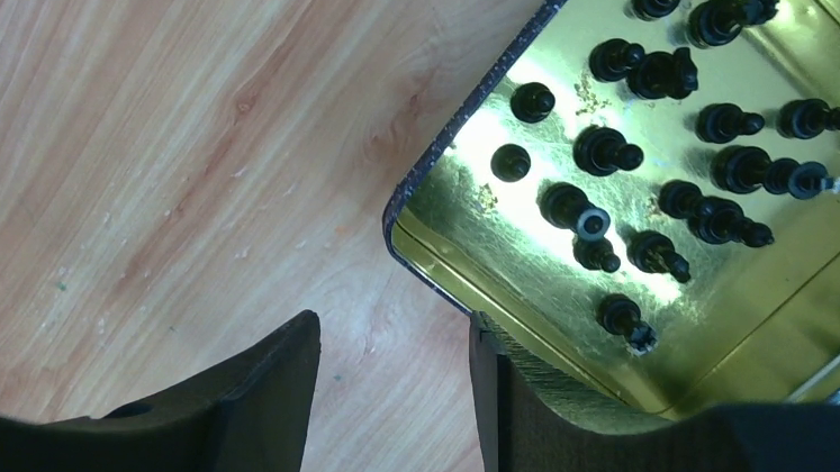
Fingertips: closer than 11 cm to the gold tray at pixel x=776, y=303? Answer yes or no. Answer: no
